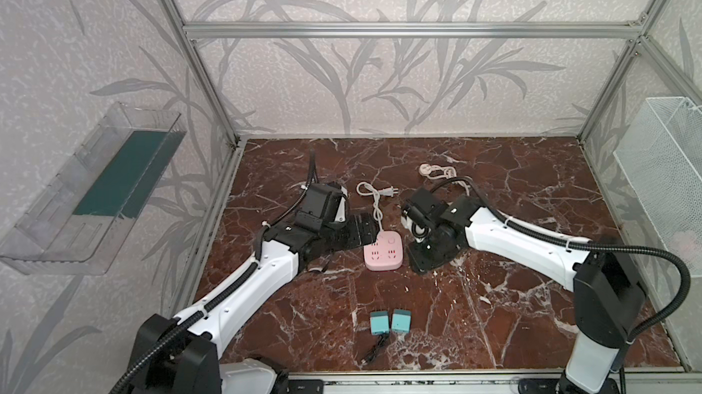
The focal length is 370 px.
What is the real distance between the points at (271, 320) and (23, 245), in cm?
47.3
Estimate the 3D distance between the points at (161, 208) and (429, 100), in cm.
80.8
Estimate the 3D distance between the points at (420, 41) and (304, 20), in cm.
31.6
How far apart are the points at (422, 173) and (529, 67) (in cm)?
44.2
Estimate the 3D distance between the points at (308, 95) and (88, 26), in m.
0.561
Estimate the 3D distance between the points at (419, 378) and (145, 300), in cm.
64.8
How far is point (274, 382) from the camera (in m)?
0.645
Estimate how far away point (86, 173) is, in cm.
68.9
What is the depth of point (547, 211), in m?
1.056
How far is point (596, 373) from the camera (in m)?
0.593
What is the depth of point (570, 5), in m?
0.947
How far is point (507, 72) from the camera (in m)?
1.099
